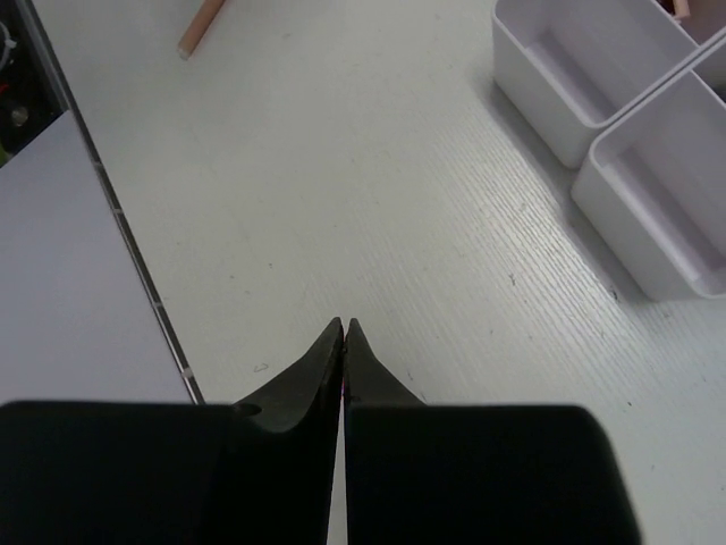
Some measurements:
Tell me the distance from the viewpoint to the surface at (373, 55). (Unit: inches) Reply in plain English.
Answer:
About 13.2 inches.
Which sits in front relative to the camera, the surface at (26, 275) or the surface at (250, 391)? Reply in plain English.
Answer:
The surface at (250, 391), I think.
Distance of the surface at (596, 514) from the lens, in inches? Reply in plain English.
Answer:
Estimated at 1.1 inches.
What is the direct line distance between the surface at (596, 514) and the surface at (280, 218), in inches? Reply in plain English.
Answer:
Looks like 13.1 inches.
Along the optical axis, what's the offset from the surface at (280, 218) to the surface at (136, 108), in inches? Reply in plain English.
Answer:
The surface at (136, 108) is 2.1 inches farther back.
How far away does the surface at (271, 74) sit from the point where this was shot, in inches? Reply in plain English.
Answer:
I'd say 14.2 inches.
